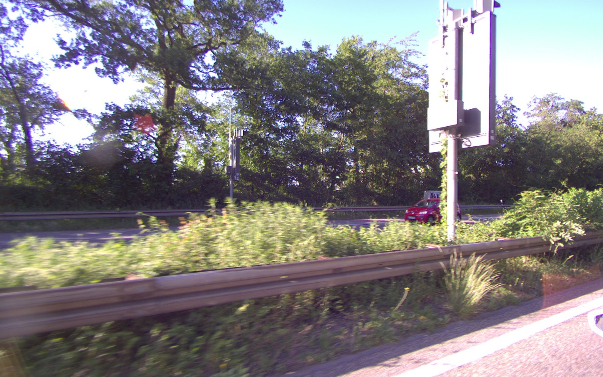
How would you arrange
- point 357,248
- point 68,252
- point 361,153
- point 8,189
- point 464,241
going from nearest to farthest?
1. point 357,248
2. point 464,241
3. point 68,252
4. point 8,189
5. point 361,153

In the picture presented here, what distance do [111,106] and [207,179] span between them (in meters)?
6.37

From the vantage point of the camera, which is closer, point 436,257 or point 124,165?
point 436,257

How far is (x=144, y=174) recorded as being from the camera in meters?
17.7

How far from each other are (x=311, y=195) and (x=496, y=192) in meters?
23.4

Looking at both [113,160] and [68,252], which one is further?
[113,160]

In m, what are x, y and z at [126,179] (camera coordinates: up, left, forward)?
(0.61, 9.86, 17.23)

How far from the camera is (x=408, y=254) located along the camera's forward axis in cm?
395

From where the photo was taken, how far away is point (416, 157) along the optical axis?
25148 millimetres

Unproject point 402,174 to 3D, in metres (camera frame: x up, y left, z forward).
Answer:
(1.55, -9.54, 29.95)

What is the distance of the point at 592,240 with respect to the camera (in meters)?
7.55

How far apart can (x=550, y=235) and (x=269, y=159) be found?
1795 cm

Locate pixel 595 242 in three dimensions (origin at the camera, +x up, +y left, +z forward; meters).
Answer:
(-1.22, -7.24, 7.67)

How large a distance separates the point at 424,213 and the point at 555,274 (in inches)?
510

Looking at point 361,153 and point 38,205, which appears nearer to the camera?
point 38,205

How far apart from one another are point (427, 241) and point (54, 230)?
46.7 ft

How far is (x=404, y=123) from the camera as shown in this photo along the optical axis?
2397 cm

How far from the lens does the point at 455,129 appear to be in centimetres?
608

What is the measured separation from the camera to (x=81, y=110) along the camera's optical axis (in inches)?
574

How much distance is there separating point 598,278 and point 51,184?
20920mm

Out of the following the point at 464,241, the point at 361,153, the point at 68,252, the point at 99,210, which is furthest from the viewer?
the point at 361,153

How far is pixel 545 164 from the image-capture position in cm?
4606

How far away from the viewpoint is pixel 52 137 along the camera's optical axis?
18.2 m
